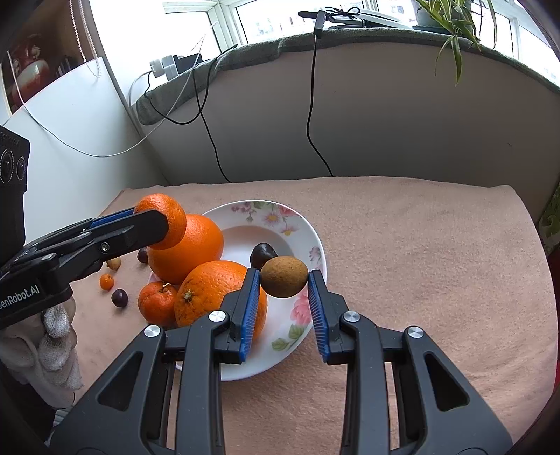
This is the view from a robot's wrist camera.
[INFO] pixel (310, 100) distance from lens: 314 mm
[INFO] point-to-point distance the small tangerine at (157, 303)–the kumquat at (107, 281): 187 mm
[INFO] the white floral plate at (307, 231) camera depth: 184 mm
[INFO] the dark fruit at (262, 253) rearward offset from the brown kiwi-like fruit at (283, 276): 74 mm
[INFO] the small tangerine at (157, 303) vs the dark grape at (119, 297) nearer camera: The small tangerine
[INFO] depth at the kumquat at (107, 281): 236 mm
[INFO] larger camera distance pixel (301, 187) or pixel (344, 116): Pixel (344, 116)
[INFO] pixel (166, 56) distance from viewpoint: 356 mm
